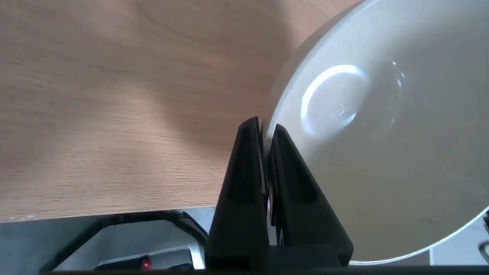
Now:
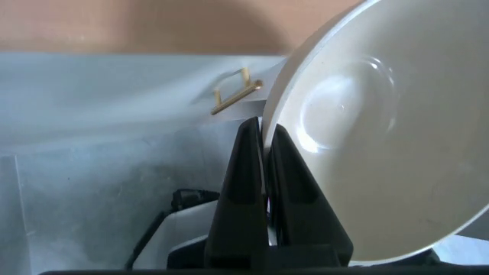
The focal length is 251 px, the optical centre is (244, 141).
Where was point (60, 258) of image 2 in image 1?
out of view
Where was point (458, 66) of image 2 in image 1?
out of view
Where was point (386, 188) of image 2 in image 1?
out of view
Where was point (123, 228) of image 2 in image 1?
[47, 233]
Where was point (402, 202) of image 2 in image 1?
out of view
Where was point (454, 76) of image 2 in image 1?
out of view
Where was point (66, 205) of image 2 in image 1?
out of view
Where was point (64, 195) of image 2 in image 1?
out of view
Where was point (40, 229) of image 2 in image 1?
out of view
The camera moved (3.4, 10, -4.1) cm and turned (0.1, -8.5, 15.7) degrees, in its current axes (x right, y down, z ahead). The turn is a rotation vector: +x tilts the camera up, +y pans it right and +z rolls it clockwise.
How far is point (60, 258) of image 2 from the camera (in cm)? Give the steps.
Match in image 1: out of view, so can't triangulate
Depth ≈ 70.7 cm
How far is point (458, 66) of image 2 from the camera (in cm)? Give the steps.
Match in image 1: out of view, so can't triangulate
Depth ≈ 15.1 cm
